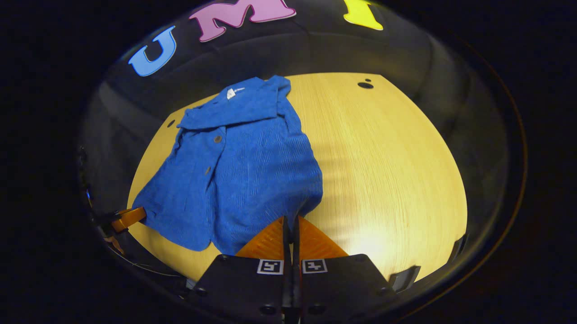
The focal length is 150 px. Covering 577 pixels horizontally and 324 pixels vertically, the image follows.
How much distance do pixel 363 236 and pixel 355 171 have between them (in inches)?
4.56

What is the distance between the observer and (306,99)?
34.5 centimetres

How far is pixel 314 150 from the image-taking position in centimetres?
24.9

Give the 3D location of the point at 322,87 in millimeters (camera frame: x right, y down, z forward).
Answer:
(103, -277, 378)

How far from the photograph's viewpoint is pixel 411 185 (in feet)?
0.58

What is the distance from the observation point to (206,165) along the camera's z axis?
0.26 m

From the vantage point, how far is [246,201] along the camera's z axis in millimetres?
213

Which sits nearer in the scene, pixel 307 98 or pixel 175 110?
pixel 307 98

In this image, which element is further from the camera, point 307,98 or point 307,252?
point 307,98

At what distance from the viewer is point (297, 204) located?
0.19 m

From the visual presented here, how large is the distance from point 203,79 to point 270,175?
0.59 meters

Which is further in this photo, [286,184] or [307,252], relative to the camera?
[286,184]

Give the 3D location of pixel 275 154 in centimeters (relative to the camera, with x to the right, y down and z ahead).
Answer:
(-2.5, -2.3, 24.9)

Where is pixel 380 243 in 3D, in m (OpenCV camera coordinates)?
(0.128, 0.126, 0.146)

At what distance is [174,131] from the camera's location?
0.43 m

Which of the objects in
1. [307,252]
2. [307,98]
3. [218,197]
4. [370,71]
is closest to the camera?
[307,252]

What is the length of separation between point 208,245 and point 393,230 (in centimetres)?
29.8

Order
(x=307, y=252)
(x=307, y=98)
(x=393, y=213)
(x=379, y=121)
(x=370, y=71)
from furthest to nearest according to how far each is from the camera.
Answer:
(x=370, y=71) → (x=307, y=98) → (x=379, y=121) → (x=393, y=213) → (x=307, y=252)

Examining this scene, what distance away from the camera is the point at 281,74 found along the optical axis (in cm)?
46.2

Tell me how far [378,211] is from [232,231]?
0.22 metres

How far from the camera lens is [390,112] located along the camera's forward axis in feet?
0.91

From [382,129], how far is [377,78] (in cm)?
36.7

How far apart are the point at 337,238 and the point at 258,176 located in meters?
0.17
